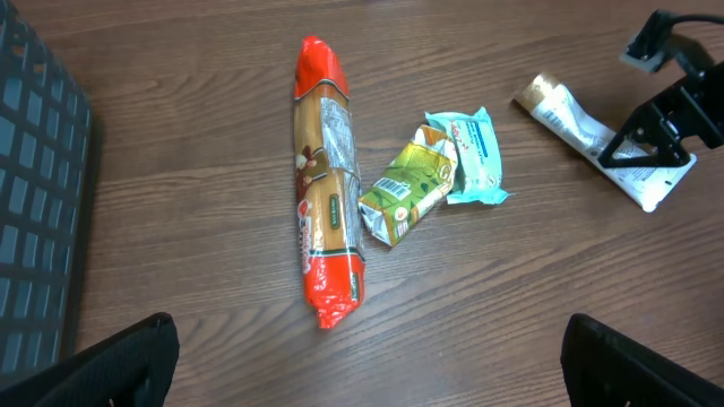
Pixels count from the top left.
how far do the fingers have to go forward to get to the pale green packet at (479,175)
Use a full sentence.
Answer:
Along where the gripper points, the separation between its tips and the pale green packet at (479,175) is 11.5 in.
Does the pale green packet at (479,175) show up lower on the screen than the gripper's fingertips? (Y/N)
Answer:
N.
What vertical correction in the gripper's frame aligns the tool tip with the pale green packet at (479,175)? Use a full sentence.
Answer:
The up/down offset of the pale green packet at (479,175) from the tool axis, in the end effector's frame, is 2.8 in down.
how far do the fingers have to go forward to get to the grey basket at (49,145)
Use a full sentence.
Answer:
Along where the gripper points, the separation between its tips and the grey basket at (49,145) is 8.6 in.
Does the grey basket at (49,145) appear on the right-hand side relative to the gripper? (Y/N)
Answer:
N
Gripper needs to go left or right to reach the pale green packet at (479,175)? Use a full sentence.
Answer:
The pale green packet at (479,175) is positioned to the gripper's right.
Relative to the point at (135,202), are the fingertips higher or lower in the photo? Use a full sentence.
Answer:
The fingertips are lower in the photo.
